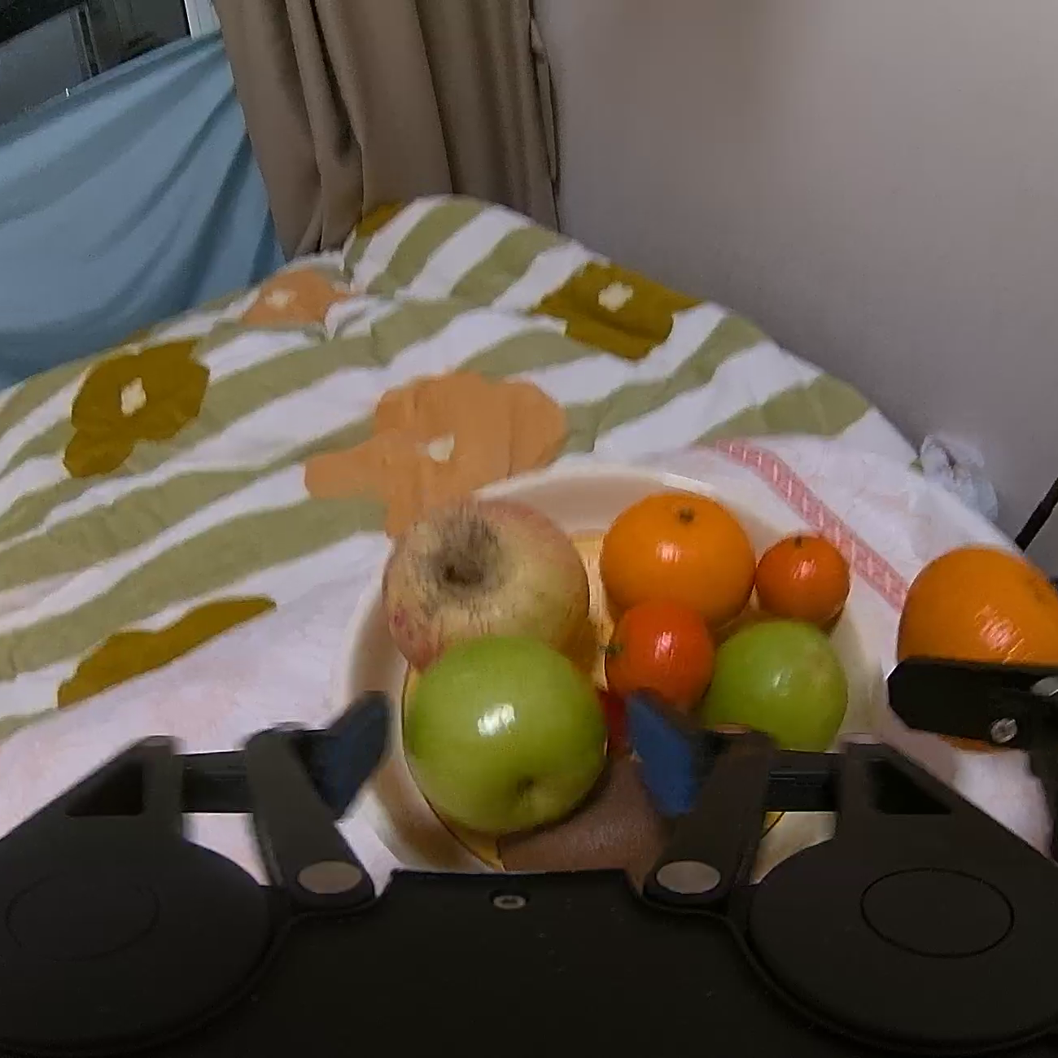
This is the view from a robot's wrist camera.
Which has the lower depth value, the orange at pixel (675, 545) or the green apple at pixel (504, 729)? The green apple is nearer.
Which has the lower depth value, the large apple at pixel (490, 567) or the striped flowered quilt at pixel (120, 509)? The large apple is nearer.
open gripper how much for the green apple at pixel (504, 729)? That'd be about 52 millimetres.
